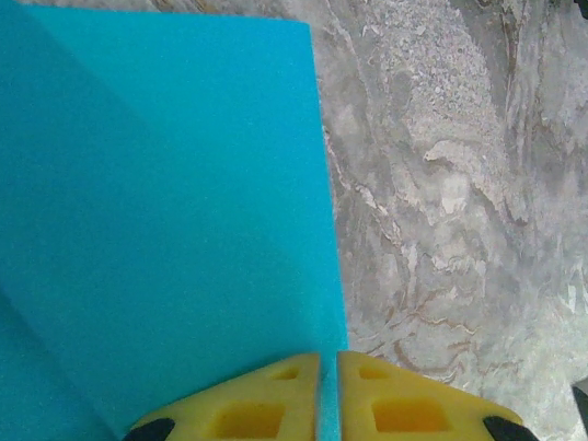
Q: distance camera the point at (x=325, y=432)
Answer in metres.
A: Around 0.102m.
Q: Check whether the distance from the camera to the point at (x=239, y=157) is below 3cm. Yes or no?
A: No
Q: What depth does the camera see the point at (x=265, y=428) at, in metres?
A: It's roughly 0.071m from the lens.
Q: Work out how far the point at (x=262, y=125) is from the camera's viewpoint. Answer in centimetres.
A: Roughly 8.3cm.
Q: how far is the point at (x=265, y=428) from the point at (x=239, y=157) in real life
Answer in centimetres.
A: About 4.7cm, straight-line.
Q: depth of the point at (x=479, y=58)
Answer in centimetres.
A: About 16.4cm from the camera.
